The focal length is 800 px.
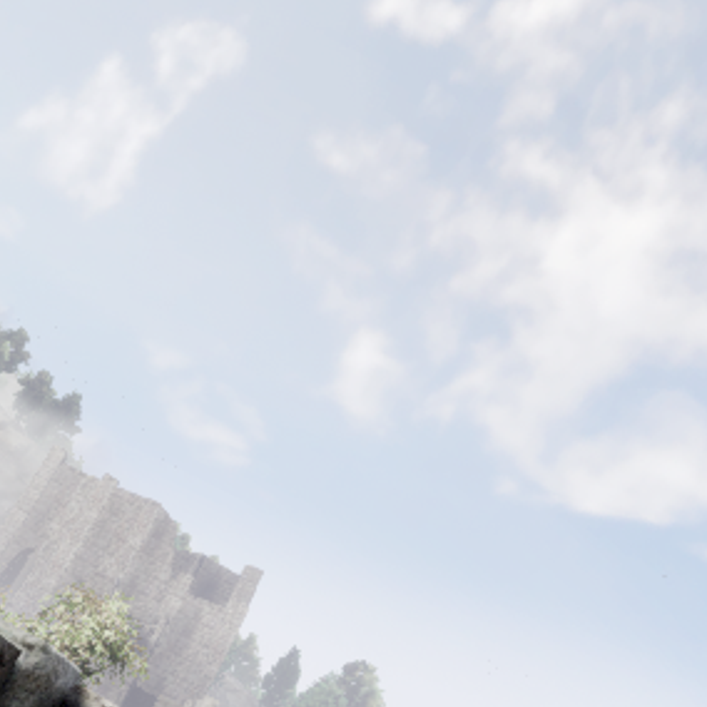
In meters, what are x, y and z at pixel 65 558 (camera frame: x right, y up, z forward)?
(-23.10, -16.41, 60.85)

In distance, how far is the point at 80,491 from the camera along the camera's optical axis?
6374cm

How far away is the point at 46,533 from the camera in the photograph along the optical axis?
61613 millimetres

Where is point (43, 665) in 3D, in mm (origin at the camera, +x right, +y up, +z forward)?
(-1570, -1572, 3833)

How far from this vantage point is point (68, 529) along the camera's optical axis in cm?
6219

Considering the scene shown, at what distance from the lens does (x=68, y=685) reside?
4.16m

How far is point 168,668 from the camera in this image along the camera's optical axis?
59703 millimetres

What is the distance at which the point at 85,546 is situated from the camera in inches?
2439

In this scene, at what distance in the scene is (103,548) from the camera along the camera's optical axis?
2450 inches

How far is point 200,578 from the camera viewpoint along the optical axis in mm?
72237

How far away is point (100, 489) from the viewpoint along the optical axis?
63.8 meters
